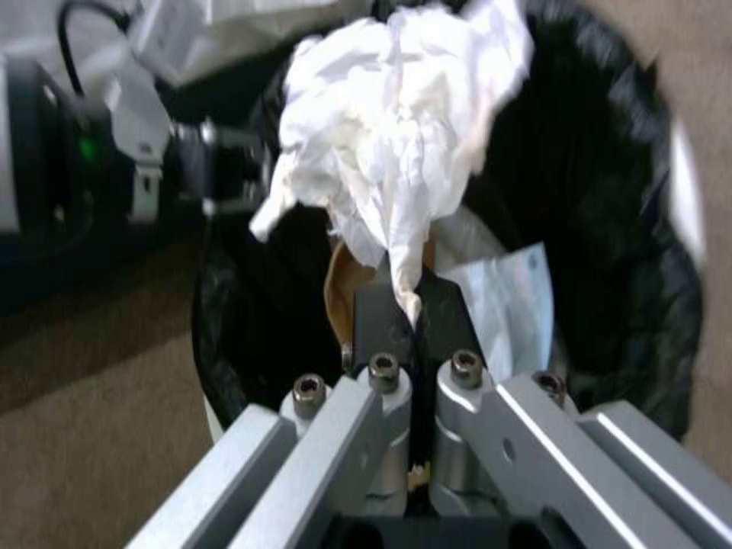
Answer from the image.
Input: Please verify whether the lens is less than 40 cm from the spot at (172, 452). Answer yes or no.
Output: no
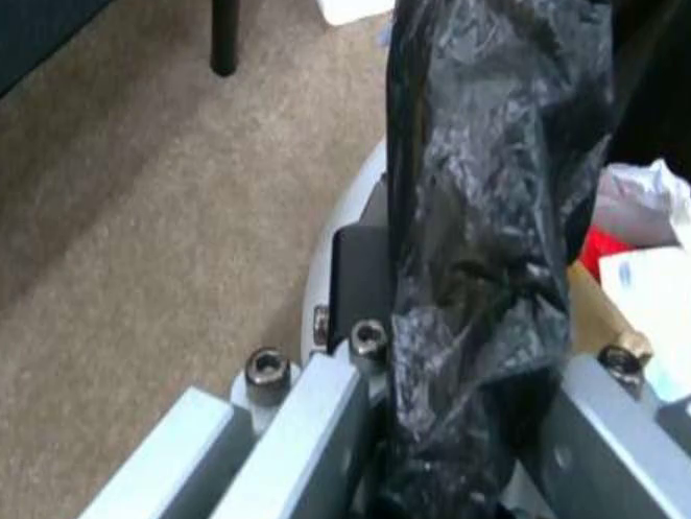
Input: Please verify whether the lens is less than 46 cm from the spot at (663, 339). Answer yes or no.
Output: yes
